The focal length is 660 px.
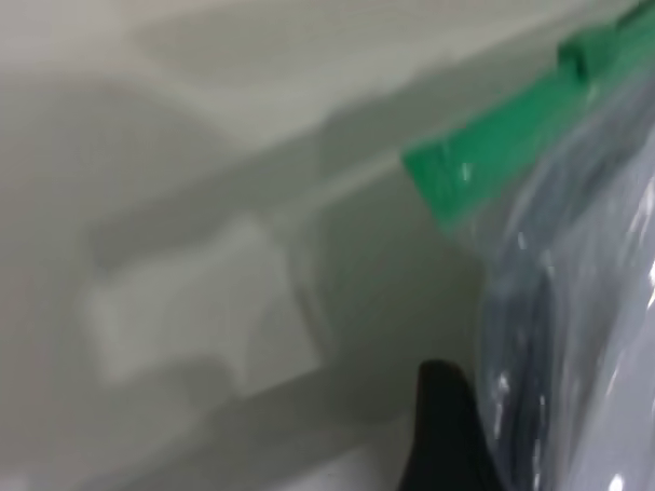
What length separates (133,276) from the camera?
12.0cm

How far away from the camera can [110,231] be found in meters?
0.118

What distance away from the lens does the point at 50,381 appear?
0.109 metres

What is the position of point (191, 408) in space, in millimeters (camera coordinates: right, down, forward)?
(-25, 30, 123)

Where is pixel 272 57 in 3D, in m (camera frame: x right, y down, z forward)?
(-0.011, -0.039, 0.138)

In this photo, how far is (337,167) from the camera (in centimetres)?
14.6

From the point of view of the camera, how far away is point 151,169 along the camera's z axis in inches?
4.72

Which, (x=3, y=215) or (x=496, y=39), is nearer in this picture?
(x=3, y=215)

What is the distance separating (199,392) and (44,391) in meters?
0.027

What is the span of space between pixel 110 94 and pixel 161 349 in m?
0.046

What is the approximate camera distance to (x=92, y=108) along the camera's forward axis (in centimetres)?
11.7

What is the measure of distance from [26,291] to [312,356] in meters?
0.057

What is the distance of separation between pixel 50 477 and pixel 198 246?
46 millimetres

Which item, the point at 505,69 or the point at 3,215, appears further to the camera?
the point at 505,69

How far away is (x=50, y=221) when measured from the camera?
0.110 meters

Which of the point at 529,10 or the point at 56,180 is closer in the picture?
the point at 56,180

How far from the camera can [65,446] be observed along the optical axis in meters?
0.111

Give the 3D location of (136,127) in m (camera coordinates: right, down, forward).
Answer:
(-0.034, -0.021, 0.121)

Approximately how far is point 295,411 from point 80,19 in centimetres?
8.4

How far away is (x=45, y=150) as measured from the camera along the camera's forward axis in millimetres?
110
